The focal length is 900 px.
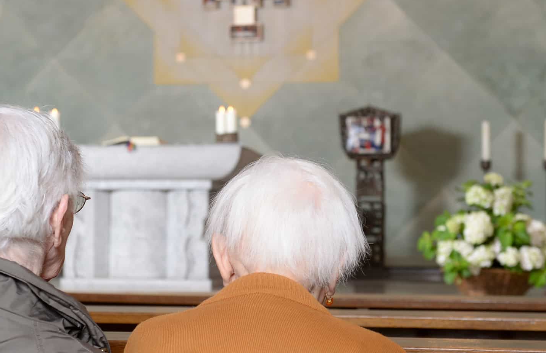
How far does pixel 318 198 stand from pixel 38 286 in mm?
507

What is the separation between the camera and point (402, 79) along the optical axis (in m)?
8.12

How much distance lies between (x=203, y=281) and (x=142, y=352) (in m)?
3.13

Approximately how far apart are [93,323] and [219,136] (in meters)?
3.76

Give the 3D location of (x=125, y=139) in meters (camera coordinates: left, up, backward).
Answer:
(0.75, 0.19, -4.55)

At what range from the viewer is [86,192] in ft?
16.7

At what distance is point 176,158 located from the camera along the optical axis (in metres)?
4.50

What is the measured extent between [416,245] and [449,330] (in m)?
5.65

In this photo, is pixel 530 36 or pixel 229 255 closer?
pixel 229 255

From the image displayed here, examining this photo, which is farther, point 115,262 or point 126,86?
point 126,86

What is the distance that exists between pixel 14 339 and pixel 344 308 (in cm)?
208

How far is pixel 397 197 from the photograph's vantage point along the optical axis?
8.12 metres

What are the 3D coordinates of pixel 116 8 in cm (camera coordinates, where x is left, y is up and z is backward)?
(147, 158, -843)

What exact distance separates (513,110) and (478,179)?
0.66m

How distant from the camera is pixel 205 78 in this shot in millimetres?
8274

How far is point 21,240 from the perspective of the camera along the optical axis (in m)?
1.46

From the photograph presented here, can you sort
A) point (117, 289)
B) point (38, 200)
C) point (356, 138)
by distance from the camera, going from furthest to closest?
point (356, 138) > point (117, 289) > point (38, 200)

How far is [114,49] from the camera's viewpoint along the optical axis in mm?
8380

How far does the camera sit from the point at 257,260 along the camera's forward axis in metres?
1.52

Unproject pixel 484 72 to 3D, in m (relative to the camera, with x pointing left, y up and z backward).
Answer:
(-1.83, 0.90, -8.07)

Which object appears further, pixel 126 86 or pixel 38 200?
pixel 126 86

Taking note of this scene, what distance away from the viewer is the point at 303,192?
153cm

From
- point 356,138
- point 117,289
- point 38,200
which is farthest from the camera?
point 356,138
